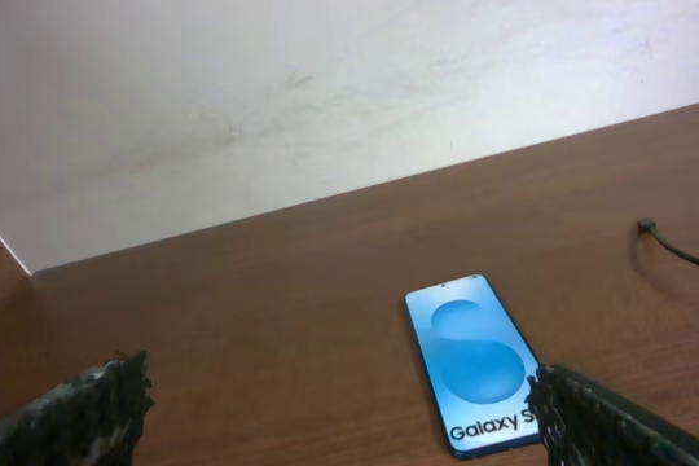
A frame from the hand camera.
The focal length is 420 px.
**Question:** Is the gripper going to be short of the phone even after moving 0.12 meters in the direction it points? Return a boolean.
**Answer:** true

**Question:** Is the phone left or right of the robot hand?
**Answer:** right

